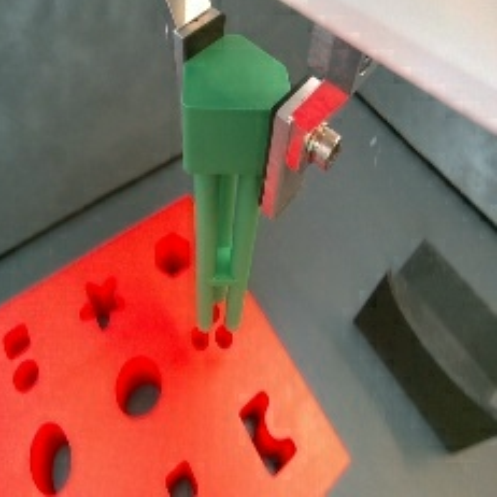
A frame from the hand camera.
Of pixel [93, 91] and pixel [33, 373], pixel [93, 91] is higher.
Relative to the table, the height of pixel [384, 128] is 0.0 cm.
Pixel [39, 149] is 5.2 cm above the table.
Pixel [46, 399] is 4.8 cm above the table.
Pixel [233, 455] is 4.9 cm above the table.
